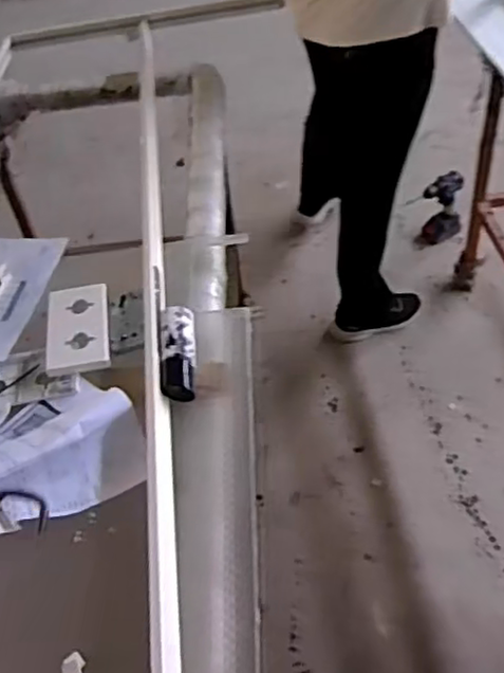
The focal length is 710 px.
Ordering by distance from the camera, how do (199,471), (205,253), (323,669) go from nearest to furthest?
(199,471) → (205,253) → (323,669)

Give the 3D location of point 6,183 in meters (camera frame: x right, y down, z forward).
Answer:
(-0.668, -0.413, 1.907)

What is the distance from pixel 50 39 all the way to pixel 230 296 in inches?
32.25

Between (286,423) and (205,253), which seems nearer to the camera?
(205,253)

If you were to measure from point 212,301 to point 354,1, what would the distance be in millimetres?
815

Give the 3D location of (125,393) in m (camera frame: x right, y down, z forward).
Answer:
(-0.172, 0.077, 0.950)

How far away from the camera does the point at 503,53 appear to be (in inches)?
62.01

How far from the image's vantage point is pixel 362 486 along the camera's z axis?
182.0 centimetres

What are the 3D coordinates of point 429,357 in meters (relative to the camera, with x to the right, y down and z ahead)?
(0.512, 0.061, 2.086)

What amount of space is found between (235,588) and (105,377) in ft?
1.23

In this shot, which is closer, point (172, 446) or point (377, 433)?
point (172, 446)

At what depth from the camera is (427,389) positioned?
6.568 feet

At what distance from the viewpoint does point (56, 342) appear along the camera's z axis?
1.06 metres

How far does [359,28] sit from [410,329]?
93.7 cm

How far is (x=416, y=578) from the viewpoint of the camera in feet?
5.37

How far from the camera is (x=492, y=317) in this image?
87.22 inches

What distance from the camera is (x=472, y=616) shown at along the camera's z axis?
1.56 m

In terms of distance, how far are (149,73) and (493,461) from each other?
50.12 inches

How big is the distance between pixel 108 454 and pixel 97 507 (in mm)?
77

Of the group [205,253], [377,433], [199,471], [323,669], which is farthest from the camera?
[377,433]

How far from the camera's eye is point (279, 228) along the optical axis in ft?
8.44

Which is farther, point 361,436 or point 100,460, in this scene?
point 361,436

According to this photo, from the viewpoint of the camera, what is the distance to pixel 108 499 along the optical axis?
2.938ft
